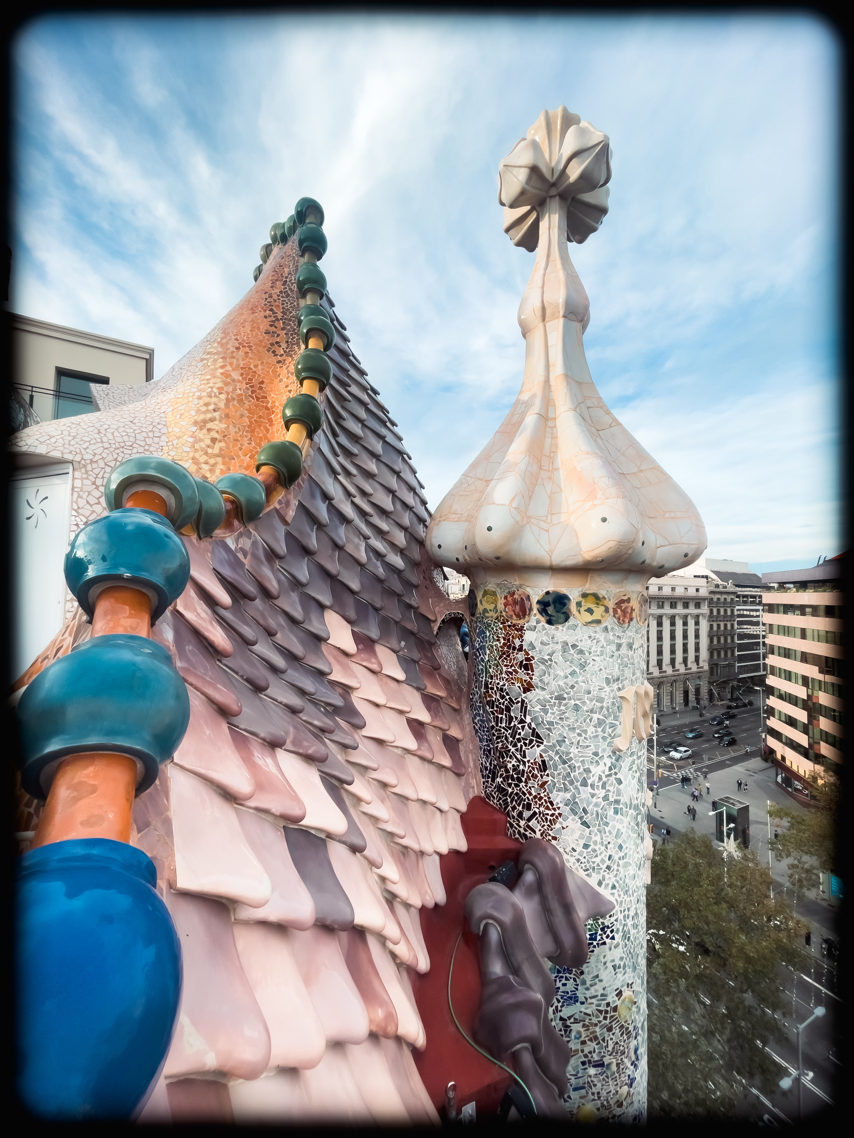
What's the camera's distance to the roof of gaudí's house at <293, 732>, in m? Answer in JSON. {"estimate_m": 3.40}
